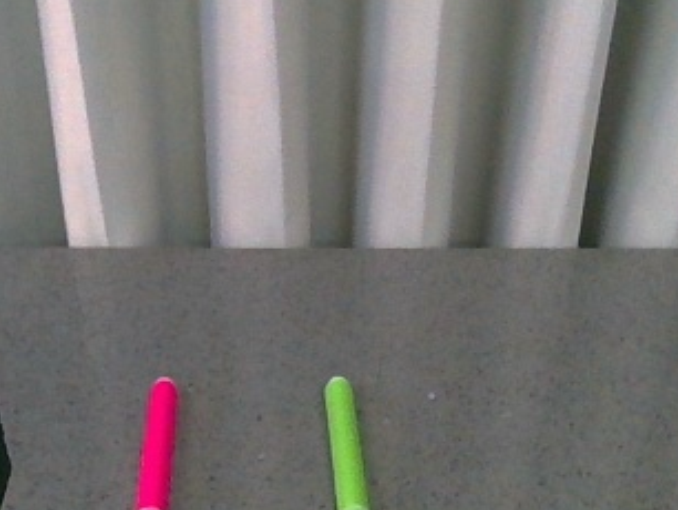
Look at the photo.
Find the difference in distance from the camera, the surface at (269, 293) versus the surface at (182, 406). By about 0.108 metres.
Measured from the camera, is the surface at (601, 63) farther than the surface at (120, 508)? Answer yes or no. yes
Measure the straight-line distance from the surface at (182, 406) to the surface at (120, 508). Best guess: 0.081 metres.
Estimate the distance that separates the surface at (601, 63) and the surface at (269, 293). Roughly 0.272 metres.
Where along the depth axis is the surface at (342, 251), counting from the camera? Around 0.672 metres.
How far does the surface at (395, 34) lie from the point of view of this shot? Approximately 0.580 metres.
